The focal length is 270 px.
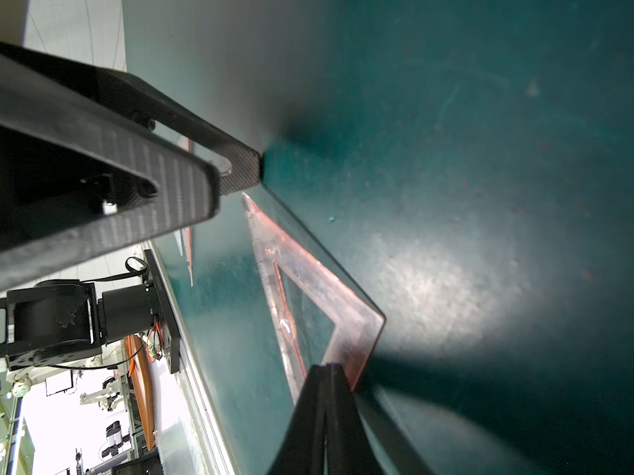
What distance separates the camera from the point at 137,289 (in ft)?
1.21

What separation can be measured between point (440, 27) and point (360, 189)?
0.139 ft

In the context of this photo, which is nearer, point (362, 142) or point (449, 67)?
point (449, 67)

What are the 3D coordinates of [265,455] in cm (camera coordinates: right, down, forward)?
(-3.2, 12.6, 16.7)

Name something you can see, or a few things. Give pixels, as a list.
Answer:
- small pinkish clear set-square ruler (314, 287)

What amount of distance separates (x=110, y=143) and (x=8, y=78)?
0.067 ft

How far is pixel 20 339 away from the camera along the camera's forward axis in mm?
275

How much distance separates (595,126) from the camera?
4.5 cm

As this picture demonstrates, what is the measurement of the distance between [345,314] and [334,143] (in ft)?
0.19

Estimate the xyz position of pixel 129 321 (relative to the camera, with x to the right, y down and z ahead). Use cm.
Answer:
(-24.6, 10.3, 35.3)

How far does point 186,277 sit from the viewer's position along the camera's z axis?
10.81 inches

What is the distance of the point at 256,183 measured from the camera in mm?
135

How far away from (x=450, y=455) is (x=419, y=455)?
1.1 cm

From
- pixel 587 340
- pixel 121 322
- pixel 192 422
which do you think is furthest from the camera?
pixel 121 322

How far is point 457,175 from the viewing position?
0.206ft

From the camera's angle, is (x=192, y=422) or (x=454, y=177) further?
(x=192, y=422)

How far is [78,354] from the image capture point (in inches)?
12.41

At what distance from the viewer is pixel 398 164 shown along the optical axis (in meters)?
0.07
